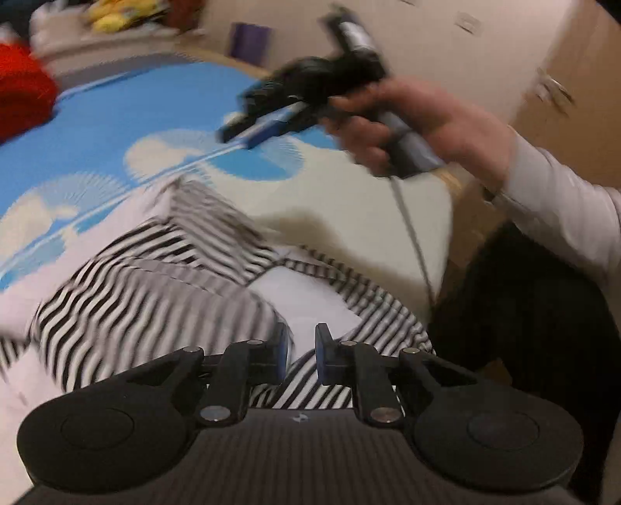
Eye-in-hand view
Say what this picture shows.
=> A striped garment lies on a bed in front of a black gripper, while a person's hand holds up another black device with a cable.
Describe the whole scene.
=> A black two-jawed gripper points at a black-and-white striped garment lying on a bed with a blue and cream patterned cover. On the right, a person in a pale long sleeve holds a black device with a cable hanging from it. A red item sits at the left edge, and a door with a handle is in the background.
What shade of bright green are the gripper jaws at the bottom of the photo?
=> They're black, not green.
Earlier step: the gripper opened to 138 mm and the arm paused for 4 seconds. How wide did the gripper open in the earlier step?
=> 138 mm
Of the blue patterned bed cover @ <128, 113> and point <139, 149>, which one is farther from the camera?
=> The blue patterned bed cover @ <128, 113>
